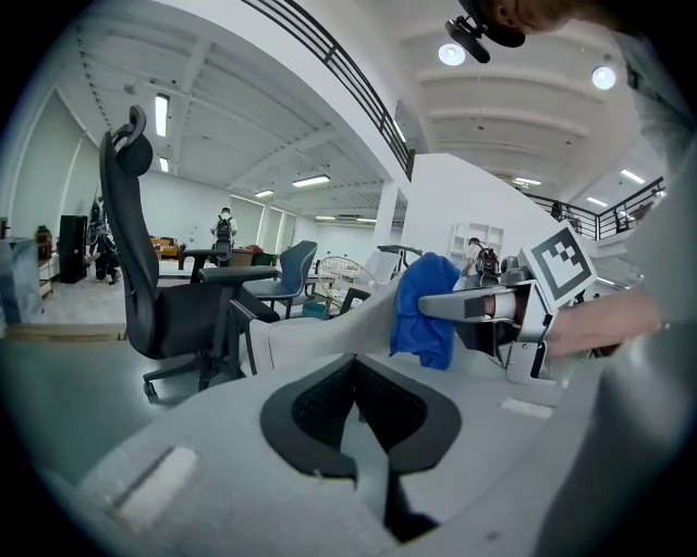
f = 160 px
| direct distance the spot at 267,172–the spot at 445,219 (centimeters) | 451 |
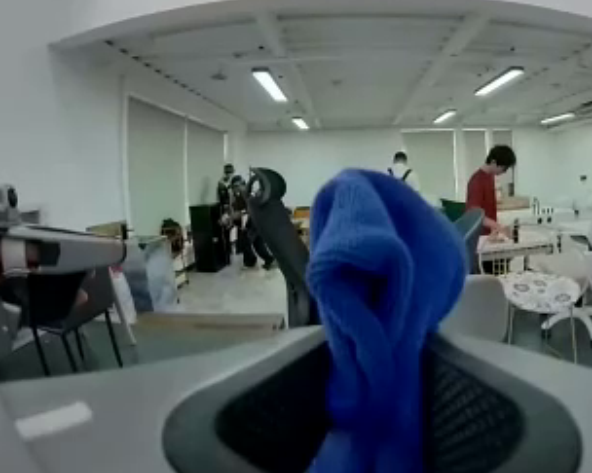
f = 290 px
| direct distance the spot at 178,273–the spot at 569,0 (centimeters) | 542 |
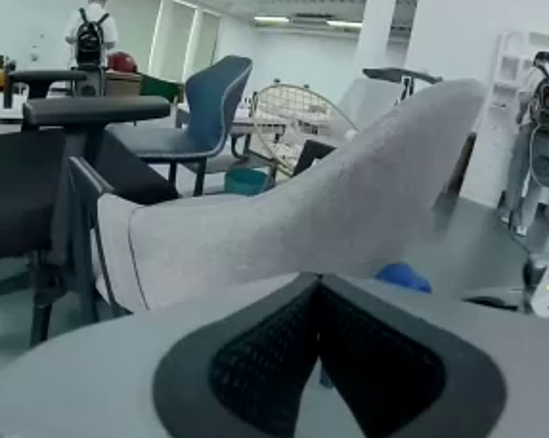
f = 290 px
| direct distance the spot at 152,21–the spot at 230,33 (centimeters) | 177 |
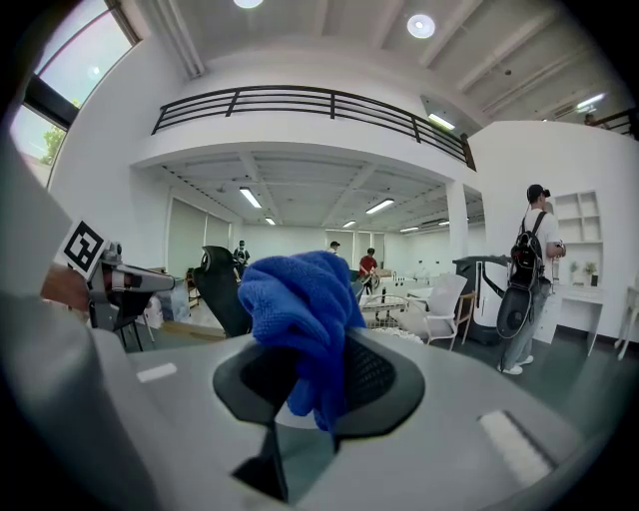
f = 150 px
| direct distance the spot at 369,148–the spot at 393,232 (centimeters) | 489 |
